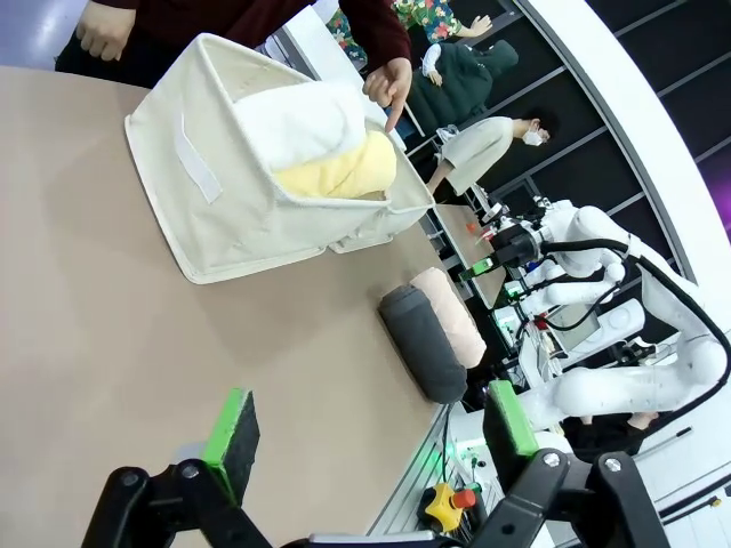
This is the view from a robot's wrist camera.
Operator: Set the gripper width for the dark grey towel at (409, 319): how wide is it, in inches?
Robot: 3.0 in.
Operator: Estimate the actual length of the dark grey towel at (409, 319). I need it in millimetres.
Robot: 204 mm.
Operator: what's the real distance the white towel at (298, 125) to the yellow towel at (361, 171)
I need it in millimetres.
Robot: 129 mm.
